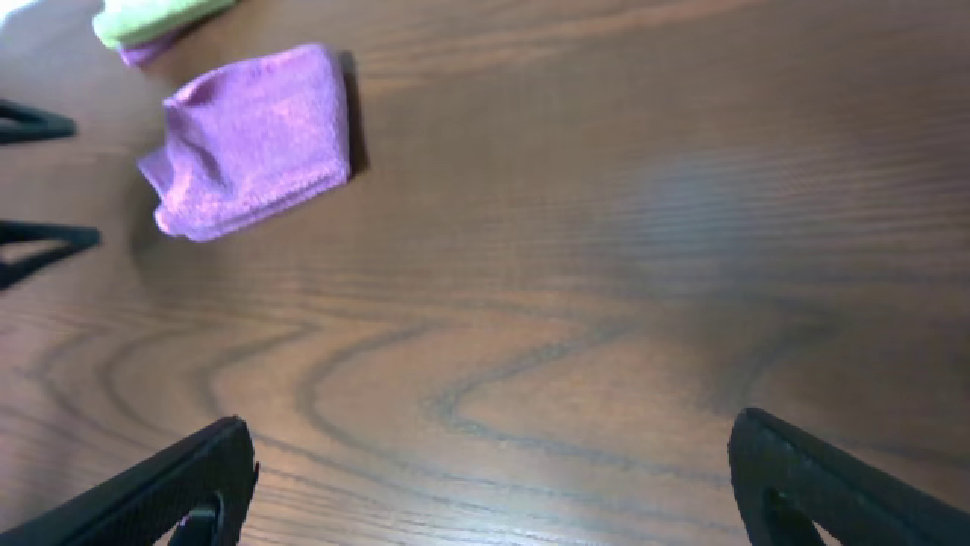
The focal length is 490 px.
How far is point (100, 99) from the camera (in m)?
0.550
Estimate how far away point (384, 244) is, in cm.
31.5
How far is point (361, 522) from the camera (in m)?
0.258
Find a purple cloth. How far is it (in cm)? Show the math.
Position in the image: (253, 152)
Endpoints: (146, 176), (344, 110)
Size in the image = √((344 - 146)² + (176 - 110)²) = 209 px
Real size ≈ 16.0 cm
Distance from the camera = focal length × real size / size in the image = 490 × 16.0 / 209 = 37.5 cm
